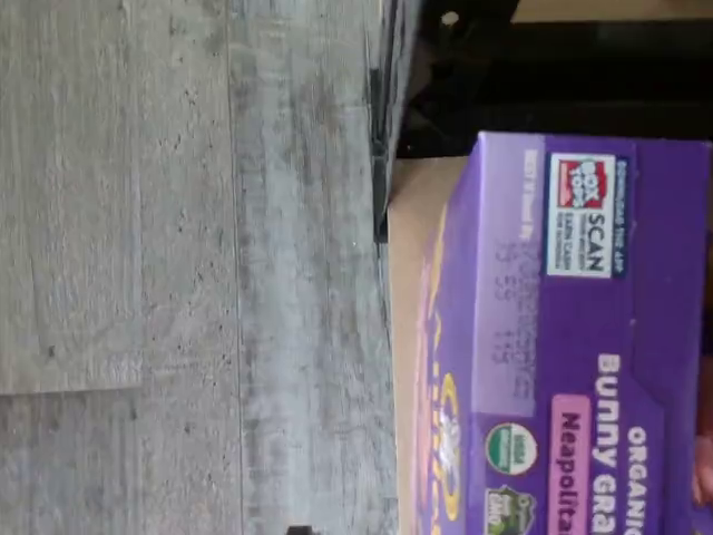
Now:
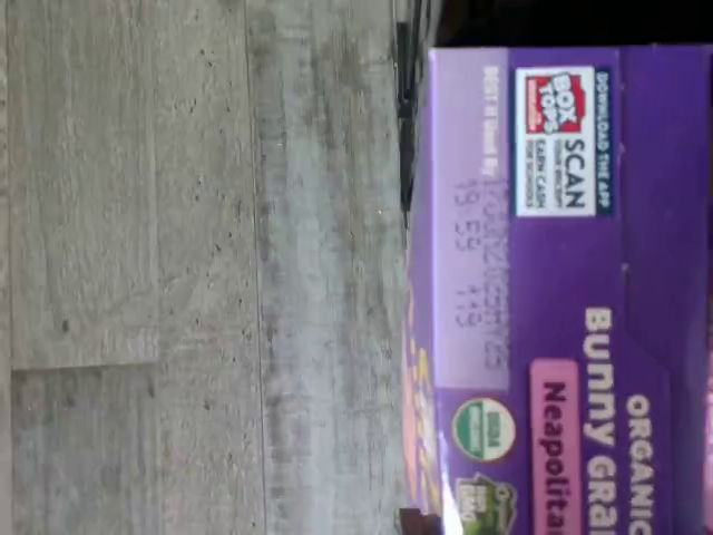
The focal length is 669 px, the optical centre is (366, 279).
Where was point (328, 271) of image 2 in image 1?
[304, 299]
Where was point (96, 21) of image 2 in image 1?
[85, 61]
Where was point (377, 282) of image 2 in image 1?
[351, 309]
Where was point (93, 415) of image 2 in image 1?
[76, 437]
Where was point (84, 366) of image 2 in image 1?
[69, 390]
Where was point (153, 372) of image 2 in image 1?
[136, 396]
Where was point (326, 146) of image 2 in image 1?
[304, 181]
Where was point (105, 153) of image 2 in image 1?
[92, 186]
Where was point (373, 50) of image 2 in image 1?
[348, 93]
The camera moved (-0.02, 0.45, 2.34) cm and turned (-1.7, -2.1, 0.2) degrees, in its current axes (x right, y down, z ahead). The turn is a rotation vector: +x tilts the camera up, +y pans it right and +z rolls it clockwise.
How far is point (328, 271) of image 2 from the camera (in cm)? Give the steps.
In image 1: (304, 299)
Lens distortion: small
Corrected for the turn = (304, 299) rotated by (1.7, 2.1, -0.2) degrees = (329, 279)
Shift in y = 279 - 271 = 8 px, too small to triangulate
Estimated depth ≈ 38.6 cm
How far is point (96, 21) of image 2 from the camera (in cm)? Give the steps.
In image 1: (85, 61)
Lens distortion: small
Corrected for the turn = (85, 61) rotated by (1.7, 2.1, -0.2) degrees = (110, 43)
Shift in y = 43 - 21 = 22 px
Pixels from centre = 43 - 279 = -236 px
Depth = (focal length × move down - pixels from centre × move ahead) / shift = (669 × 0.45 - (-236) × 2.34) / 22 = (301.05 - (-552.24)) / 22 = 853.29 / 22 = 38.8 cm
